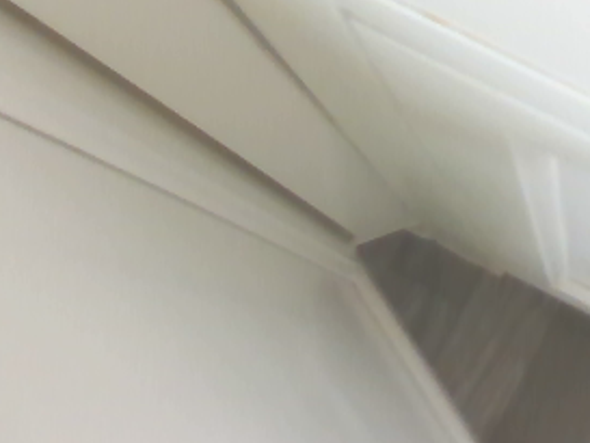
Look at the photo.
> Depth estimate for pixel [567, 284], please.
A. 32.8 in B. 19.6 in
A. 32.8 in
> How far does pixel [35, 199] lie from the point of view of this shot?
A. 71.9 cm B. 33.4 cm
B. 33.4 cm
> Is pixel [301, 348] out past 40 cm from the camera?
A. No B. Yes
B. Yes
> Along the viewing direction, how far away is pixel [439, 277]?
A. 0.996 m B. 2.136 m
A. 0.996 m
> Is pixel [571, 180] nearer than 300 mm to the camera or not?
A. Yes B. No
B. No
